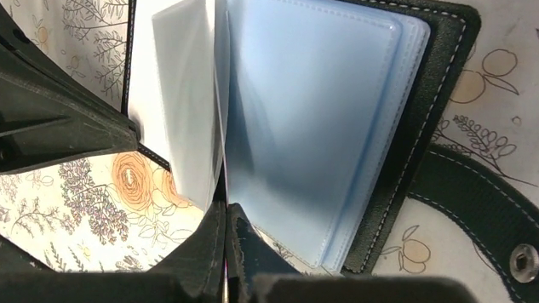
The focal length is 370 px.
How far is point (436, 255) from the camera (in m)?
0.131
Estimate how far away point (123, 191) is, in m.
0.237
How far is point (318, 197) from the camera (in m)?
0.123
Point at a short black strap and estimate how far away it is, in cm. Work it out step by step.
Position in the image: (457, 186)
Endpoints: (477, 245), (525, 198)
Span in pixels = √((525 - 477)² + (245 - 198)²) = 67 px
Actual span ≈ 2.1 cm
Depth = focal length × actual span / span in pixels = 370 × 2.1 / 67 = 11.6 cm
